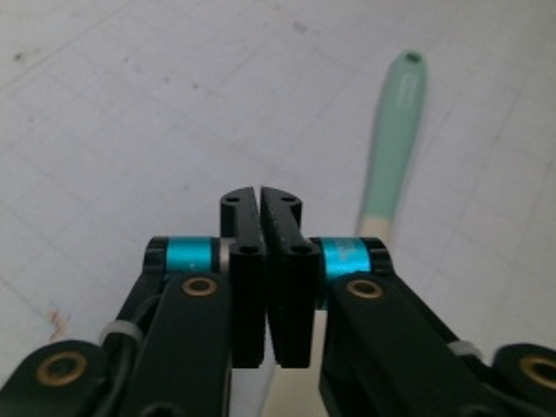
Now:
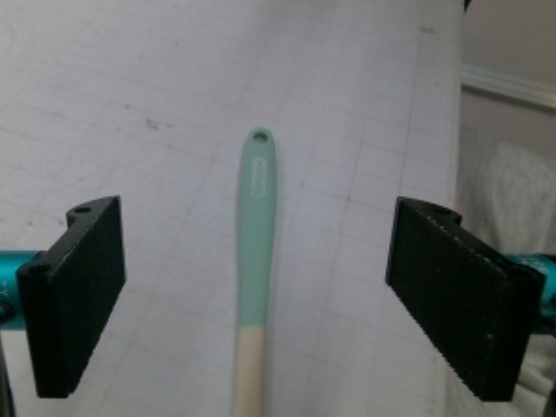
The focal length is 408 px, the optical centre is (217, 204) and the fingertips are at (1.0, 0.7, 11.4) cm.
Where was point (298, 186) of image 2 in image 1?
[443, 114]
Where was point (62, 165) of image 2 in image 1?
[205, 40]
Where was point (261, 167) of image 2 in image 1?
[410, 82]
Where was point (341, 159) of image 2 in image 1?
[494, 102]
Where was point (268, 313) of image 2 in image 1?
[396, 212]
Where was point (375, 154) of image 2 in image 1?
[534, 106]
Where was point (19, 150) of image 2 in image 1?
[167, 19]
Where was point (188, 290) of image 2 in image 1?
[313, 173]
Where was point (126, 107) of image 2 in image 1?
[276, 7]
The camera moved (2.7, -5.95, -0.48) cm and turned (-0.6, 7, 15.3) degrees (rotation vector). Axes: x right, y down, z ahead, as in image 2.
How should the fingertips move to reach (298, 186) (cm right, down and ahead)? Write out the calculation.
In image 1: (443, 114)
Lens distortion: small
Corrected for the turn = (443, 114) rotated by (0.6, -7, -15.3) degrees = (353, 67)
Disparity in y = 67 − 186 = -119 px
Pixels from centre = 67 − 204 = -137 px
Depth = (focal length × move down − pixels from centre × move ahead) ÷ disparity = (408 × (-5.95) − (-137) × (-0.48)) ÷ (-119) = (-2427.6 − 65.76) ÷ (-119) = -2493.36 ÷ (-119) = 21.0 cm
Right of the camera = (x − centre x) × depth ÷ focal length = (298 − 217) × 21.0 ÷ 408 = 4.2 cm
Down from the camera = (y − centre y) × depth ÷ focal length = (186 − 204) × 21.0 ÷ 408 = -0.9 cm
Offset = (right, down, depth) − fingertips = (4.2, -0.9, 21.0) − (1.0, 0.7, 11.4) = (3.2, -1.6, 9.6) cm
Is that point where the fingertips would close? no
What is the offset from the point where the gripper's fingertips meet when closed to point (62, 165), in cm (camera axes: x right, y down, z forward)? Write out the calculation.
In image 1: (205, 40)
Lens distortion: small
Corrected for the turn = (205, 40) rotated by (0.6, -7, -15.3) degrees = (110, 48)
Disparity in y = 48 − 165 = -117 px
Pixels from centre = 48 − 204 = -156 px
Depth = (focal length × move down − pixels from centre × move ahead) ÷ disparity = (408 × (-5.95) − (-156) × (-0.48)) ÷ (-117) = (-2427.6 − 74.88) ÷ (-117) = -2502.48 ÷ (-117) = 21.4 cm
Right of the camera = (x − centre x) × depth ÷ focal length = (62 − 217) × 21.4 ÷ 408 = -8.1 cm
Down from the camera = (y − centre y) × depth ÷ focal length = (165 − 204) × 21.4 ÷ 408 = -2.0 cm
Offset = (right, down, depth) − fingertips = (-8.1, -2.0, 21.4) − (1.0, 0.7, 11.4) = (-9.1, -2.7, 10.0) cm
Is that point where the fingertips would close? no
